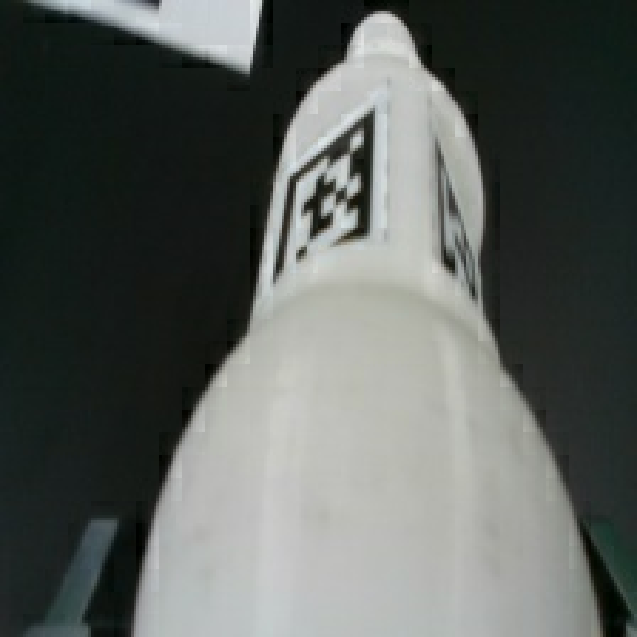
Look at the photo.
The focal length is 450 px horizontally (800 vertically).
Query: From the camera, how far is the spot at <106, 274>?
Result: ~7.4 inches
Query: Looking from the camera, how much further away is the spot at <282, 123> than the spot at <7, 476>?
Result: ~2.3 inches
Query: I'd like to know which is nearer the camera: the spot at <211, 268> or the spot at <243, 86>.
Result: the spot at <211, 268>
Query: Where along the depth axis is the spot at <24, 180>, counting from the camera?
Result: ~7.7 inches
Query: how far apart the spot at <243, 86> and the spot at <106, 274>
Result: ~3.2 inches
